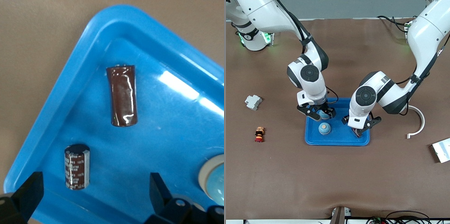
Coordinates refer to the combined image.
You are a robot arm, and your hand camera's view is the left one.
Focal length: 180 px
The dark-sleeved capacitor at 77,166 length? -> 5.2 centimetres
Does the brown capacitor at 122,96 measure wider than 4 centimetres across? Answer yes or no. -> no
How wide is the dark-sleeved capacitor at 77,166 from the gripper's point of view? -> 2.7 centimetres
How much distance separates the camera from the brown capacitor at 122,96? -> 17.8 centimetres
What does the brown capacitor at 122,96 measure lengthwise? -> 6.1 centimetres
